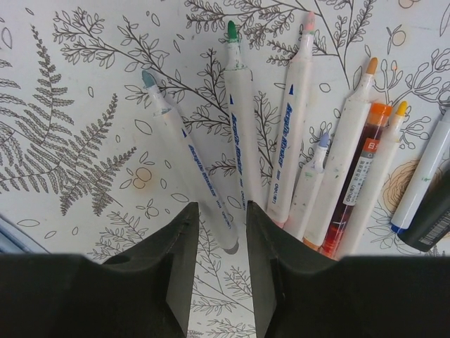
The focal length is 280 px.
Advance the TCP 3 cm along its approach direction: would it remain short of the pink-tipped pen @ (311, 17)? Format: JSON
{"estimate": true}
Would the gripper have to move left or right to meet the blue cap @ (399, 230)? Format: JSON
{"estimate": "right"}
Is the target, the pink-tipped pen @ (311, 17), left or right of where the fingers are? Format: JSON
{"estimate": "right"}
